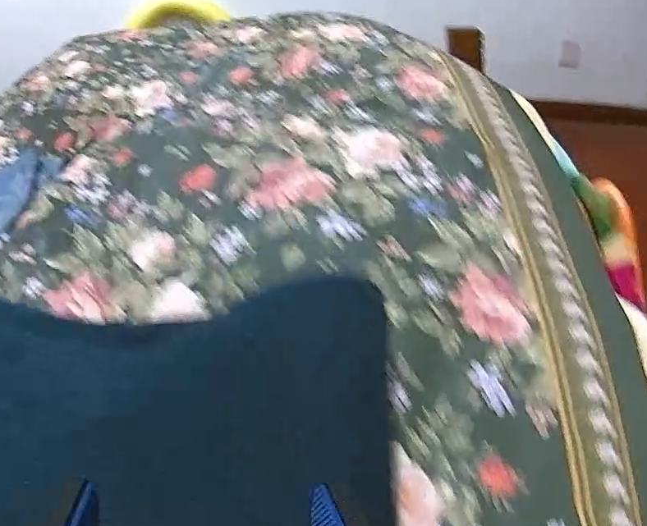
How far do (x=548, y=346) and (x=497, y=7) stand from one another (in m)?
1.510

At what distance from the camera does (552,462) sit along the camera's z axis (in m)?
0.214

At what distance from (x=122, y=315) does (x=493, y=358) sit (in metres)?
0.221

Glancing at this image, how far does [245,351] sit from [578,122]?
5.993 ft

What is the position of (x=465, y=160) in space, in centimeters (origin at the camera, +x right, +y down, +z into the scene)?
(11.3, -8.3, 38.5)

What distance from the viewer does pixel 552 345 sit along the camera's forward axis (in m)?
0.268

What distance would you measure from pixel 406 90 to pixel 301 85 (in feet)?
0.374

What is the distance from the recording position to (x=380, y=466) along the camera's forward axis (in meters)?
0.169

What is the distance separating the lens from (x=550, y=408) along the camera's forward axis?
0.238 meters

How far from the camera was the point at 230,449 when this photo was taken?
0.544 feet

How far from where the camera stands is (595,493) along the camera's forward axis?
199 millimetres

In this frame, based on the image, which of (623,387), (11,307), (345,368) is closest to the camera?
(345,368)

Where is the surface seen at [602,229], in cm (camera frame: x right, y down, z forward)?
(21.0, -3.5, 33.9)

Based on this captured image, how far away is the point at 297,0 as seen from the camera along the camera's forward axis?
1375mm

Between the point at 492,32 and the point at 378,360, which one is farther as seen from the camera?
the point at 492,32

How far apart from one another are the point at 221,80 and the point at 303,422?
1.712ft

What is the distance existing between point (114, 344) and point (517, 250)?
25.6 centimetres

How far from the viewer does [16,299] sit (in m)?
0.295

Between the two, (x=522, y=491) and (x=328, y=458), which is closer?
(x=328, y=458)

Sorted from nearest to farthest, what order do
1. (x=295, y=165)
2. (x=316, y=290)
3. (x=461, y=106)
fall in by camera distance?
(x=316, y=290) → (x=295, y=165) → (x=461, y=106)

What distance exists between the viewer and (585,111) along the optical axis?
1.639 meters

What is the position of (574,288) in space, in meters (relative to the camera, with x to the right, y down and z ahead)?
(0.161, 0.008, 0.296)

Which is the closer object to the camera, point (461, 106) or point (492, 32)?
point (461, 106)
